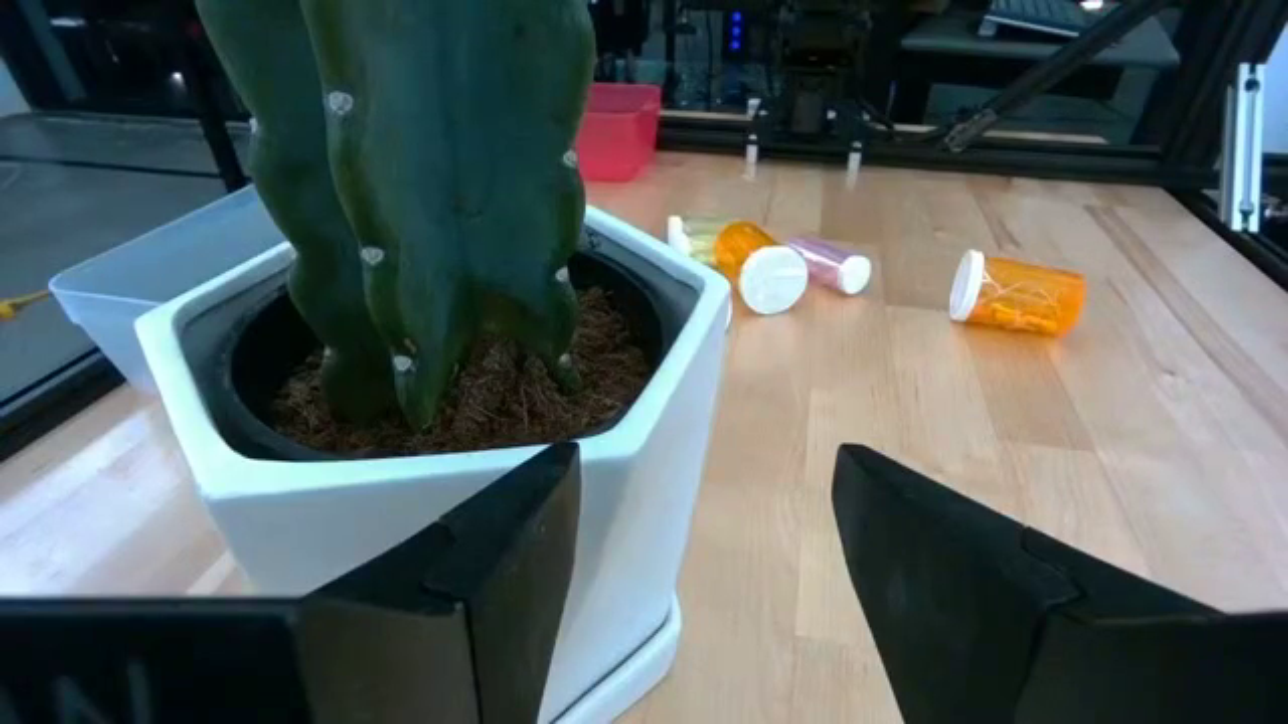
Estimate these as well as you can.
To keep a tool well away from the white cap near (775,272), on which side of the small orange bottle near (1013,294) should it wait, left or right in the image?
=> right
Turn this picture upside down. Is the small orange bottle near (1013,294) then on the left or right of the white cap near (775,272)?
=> left
